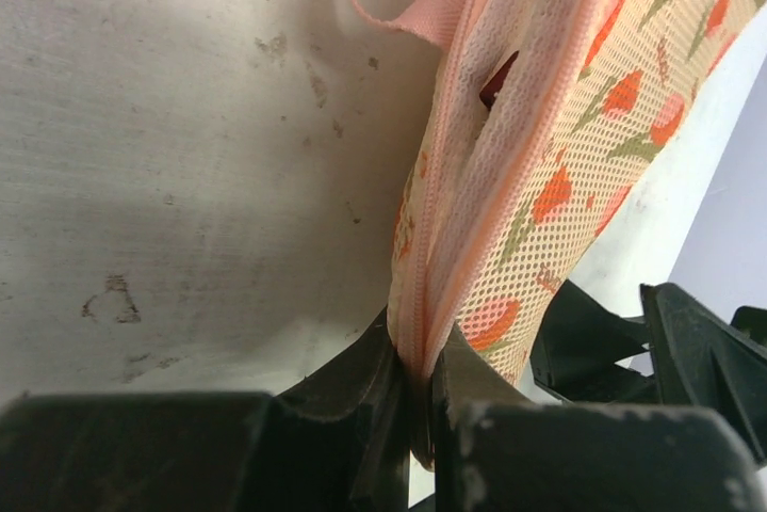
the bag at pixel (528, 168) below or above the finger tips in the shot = above
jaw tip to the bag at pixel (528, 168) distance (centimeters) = 6.8
